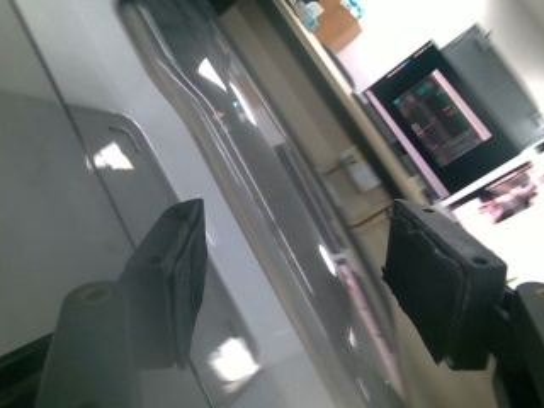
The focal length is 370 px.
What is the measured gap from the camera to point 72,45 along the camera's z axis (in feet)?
0.98

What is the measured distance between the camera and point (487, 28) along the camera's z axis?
3.46 m

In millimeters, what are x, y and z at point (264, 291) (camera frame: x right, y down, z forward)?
(-6, 68, 286)

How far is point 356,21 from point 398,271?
167.53 inches

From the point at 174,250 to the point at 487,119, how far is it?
1726mm

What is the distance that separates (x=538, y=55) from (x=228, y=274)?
411.1cm

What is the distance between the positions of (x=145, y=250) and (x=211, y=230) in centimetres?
22.4

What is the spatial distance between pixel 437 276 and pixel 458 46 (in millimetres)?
4214

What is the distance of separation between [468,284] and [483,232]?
5.506 ft

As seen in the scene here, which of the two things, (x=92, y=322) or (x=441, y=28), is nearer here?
(x=92, y=322)

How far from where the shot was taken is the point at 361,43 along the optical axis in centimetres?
386.2

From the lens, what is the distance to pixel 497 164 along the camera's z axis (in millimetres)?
1497

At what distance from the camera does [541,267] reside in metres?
1.44

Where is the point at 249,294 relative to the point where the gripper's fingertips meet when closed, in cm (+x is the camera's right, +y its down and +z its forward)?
(-2.4, 6.2, 17.3)

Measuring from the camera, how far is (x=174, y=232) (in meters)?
0.08

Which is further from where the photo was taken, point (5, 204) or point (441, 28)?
point (441, 28)

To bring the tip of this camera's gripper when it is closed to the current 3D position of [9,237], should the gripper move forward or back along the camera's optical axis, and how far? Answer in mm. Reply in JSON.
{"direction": "forward", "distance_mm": 61}

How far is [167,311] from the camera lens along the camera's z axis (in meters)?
0.07

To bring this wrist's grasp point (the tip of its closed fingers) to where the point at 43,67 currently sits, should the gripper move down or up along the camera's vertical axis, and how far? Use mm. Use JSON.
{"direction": "up", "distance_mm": 106}

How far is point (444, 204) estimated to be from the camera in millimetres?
1587

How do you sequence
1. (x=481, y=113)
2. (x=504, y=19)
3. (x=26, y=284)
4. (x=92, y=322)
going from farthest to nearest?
(x=504, y=19)
(x=481, y=113)
(x=26, y=284)
(x=92, y=322)

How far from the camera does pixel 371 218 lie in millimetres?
1401

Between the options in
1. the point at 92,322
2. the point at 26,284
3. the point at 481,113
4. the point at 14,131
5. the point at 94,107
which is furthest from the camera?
the point at 481,113

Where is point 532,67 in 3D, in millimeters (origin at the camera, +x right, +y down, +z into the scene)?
(2347, -1231, 3346)

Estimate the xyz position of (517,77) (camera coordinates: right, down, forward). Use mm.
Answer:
(2246, -1158, 3399)

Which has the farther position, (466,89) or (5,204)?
(466,89)

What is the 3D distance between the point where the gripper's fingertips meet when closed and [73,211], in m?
0.16
